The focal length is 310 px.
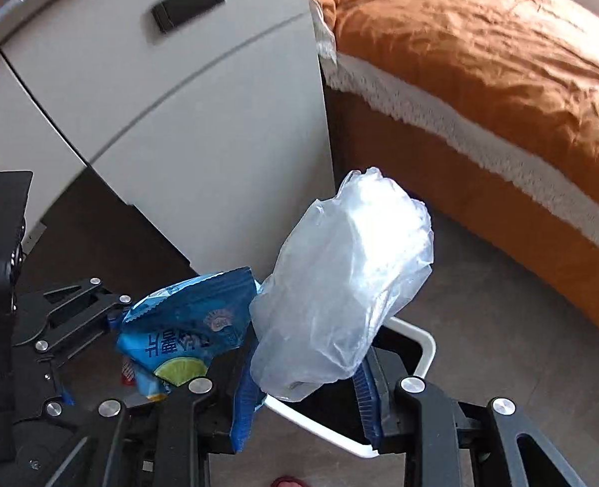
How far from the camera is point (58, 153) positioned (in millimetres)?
201

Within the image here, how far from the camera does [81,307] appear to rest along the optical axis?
142mm

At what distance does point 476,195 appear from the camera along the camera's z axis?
54.9 centimetres

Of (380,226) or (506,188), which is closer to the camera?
(380,226)

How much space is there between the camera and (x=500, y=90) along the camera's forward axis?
373 mm

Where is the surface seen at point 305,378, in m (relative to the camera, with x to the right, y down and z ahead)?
(0.001, 0.036, 0.078)

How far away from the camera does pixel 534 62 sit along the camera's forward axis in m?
0.378

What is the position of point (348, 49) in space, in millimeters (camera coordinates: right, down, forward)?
(91, -375, 501)

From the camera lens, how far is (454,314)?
0.692 m

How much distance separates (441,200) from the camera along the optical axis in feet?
2.122

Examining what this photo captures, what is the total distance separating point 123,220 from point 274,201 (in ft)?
0.870

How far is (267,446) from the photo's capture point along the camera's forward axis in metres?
0.614

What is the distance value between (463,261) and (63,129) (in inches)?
34.25

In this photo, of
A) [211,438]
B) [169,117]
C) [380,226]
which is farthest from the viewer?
[169,117]

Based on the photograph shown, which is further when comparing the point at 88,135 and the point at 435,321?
the point at 435,321

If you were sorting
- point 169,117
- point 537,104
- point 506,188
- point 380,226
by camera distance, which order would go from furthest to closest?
point 506,188 → point 537,104 → point 169,117 → point 380,226

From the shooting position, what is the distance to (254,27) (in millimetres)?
282

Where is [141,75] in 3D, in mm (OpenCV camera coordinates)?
(-146, -156, 226)

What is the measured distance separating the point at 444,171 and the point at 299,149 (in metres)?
0.311

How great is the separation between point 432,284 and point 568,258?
0.368 metres

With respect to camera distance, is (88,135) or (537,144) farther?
(537,144)

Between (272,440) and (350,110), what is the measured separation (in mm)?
774

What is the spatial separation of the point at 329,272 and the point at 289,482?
0.701 metres
